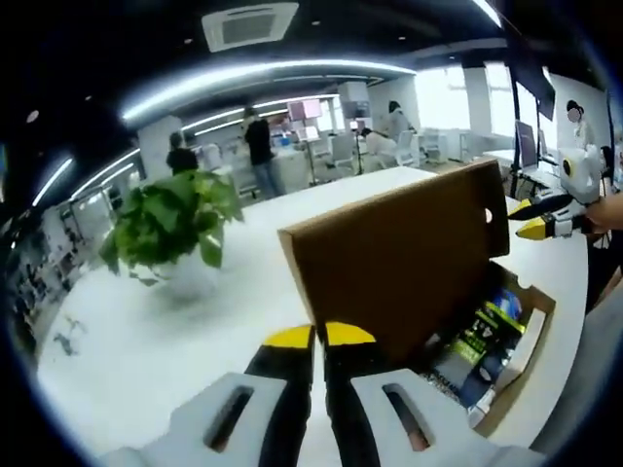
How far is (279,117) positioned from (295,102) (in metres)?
2.450

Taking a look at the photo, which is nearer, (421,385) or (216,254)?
(421,385)

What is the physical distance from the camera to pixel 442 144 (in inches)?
152.18

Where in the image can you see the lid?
(399, 263)

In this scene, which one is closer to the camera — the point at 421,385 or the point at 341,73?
the point at 421,385

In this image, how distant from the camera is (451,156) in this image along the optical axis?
3.920m

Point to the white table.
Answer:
[146,341]

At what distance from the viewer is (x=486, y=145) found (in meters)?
3.051

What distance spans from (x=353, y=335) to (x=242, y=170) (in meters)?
3.159

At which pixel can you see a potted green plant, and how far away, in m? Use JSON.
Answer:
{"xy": [171, 223], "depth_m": 0.274}

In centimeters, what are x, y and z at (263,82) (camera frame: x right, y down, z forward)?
(-138.9, -371.5, 398.1)

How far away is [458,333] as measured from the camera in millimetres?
201

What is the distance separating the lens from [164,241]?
0.302m

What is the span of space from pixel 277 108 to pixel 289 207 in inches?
217.47

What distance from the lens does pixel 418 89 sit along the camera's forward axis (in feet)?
13.421

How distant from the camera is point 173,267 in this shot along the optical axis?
351 mm

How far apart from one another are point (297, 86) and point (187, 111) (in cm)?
315.1

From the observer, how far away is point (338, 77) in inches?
180.62

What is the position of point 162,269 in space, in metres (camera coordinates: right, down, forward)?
(-0.318, 0.075, 0.323)

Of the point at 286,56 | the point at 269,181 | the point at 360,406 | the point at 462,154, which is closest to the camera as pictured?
the point at 360,406
